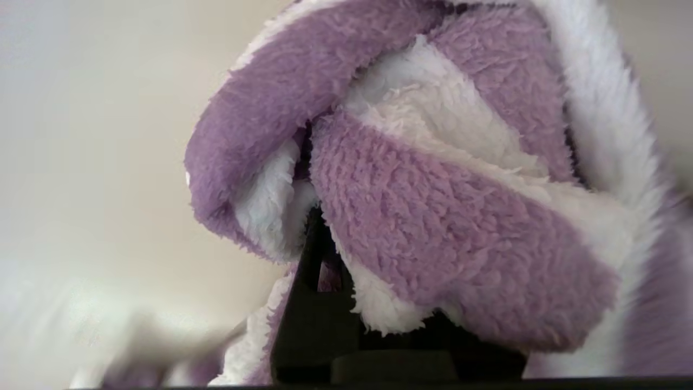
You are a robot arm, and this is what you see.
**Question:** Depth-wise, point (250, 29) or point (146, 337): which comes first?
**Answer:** point (250, 29)

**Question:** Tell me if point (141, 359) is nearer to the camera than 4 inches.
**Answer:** no

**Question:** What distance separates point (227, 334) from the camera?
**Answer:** 6.9 inches

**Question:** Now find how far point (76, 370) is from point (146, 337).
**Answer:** 1.6 inches

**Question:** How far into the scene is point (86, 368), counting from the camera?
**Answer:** 7.1 inches

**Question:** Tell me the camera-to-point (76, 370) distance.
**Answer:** 7.1 inches

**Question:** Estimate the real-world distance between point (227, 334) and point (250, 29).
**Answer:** 5.8 inches

